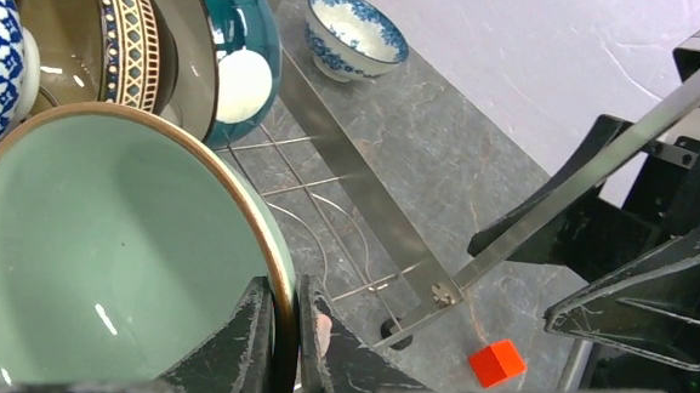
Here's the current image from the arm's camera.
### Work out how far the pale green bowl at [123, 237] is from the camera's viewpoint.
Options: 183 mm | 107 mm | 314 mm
183 mm

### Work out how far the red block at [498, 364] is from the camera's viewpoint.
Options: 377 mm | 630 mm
377 mm

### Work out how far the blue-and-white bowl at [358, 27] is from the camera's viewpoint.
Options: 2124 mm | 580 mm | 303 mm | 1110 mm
580 mm

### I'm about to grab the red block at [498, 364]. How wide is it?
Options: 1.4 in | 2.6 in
1.4 in

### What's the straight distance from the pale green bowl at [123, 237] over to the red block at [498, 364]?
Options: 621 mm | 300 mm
300 mm

